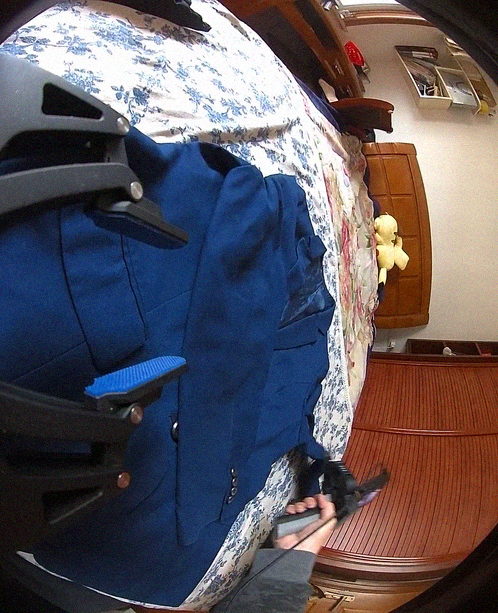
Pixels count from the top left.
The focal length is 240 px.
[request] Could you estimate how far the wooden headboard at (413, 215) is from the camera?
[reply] 1.34 m
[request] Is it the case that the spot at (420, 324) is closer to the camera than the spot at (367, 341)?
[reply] no
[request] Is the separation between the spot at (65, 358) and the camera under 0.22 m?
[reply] yes
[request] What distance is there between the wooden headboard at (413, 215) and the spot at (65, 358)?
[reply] 1.98 m
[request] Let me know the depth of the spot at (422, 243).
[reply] 1.38 m
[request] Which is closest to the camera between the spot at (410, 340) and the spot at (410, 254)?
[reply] the spot at (410, 254)
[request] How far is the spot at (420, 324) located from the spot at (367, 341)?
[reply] 0.77 m
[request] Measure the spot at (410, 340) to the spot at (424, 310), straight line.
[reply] 0.32 m
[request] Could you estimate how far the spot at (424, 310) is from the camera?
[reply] 1.55 m
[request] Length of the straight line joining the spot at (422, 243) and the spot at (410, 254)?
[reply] 0.14 m
